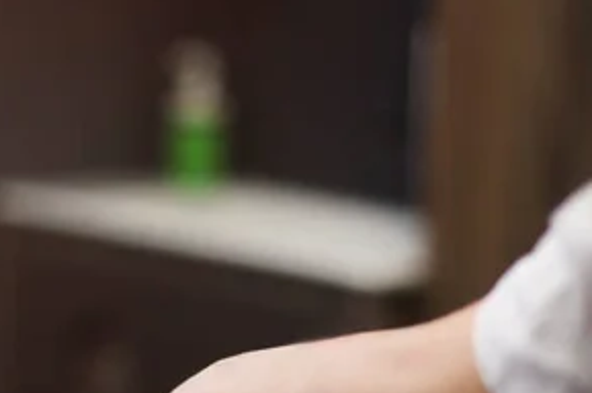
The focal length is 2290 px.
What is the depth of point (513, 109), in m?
2.348
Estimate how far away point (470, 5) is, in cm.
237.0
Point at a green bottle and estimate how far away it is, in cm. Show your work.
Position in the image: (195, 117)
Edge pixels: (195, 41), (195, 187)
Span in pixels = 187 - 41 = 146 px
True span ~ 18.0 cm
Distance = focal length * true span / span in pixels = 2290 * 18.0 / 146 = 282.3 cm
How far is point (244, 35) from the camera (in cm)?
292.6
